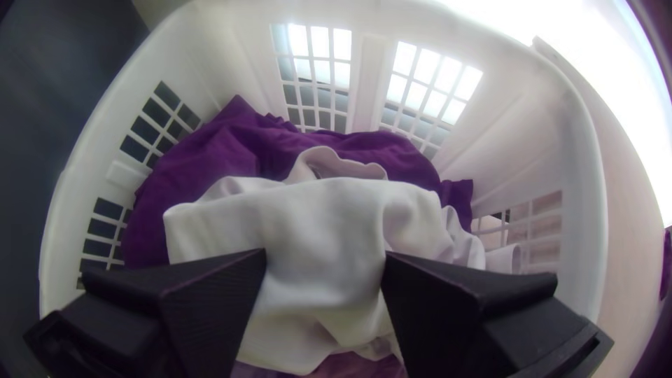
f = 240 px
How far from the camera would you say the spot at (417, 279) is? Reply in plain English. The spot at (417, 279) has a depth from the camera of 0.069 meters.
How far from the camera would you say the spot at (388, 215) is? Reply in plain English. The spot at (388, 215) has a depth from the camera of 0.115 meters.
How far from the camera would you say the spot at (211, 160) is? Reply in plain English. The spot at (211, 160) has a depth from the camera of 0.190 meters.
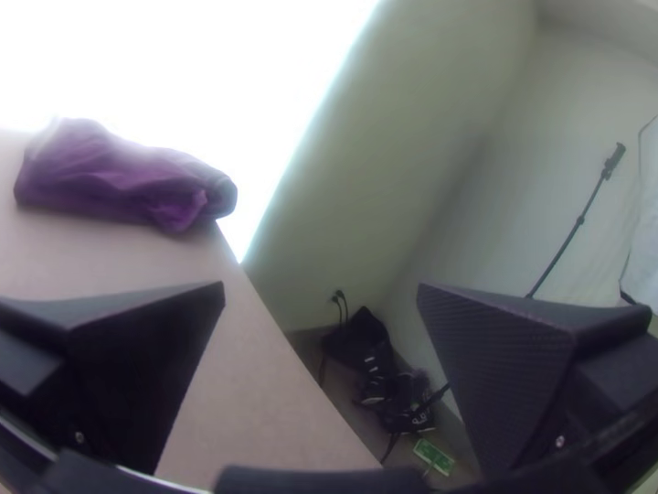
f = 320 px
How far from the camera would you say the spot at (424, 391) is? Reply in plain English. The spot at (424, 391) has a depth from the camera of 1.332 meters.
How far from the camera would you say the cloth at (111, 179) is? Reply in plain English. The cloth at (111, 179) has a depth from the camera of 0.273 meters.
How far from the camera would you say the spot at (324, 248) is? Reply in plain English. The spot at (324, 248) has a depth from the camera of 1.134 meters.
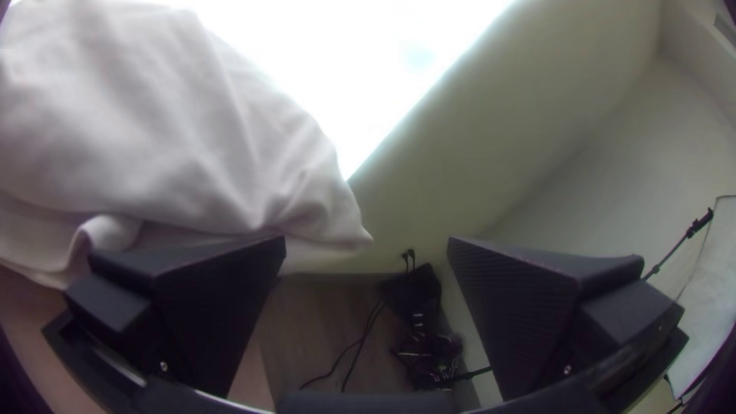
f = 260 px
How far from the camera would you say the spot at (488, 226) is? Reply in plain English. The spot at (488, 226) has a depth from the camera of 1.175 meters.
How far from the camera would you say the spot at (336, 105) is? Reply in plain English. The spot at (336, 105) has a depth from the camera of 0.481 meters.
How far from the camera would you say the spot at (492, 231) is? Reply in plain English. The spot at (492, 231) has a depth from the camera of 1.187 meters.
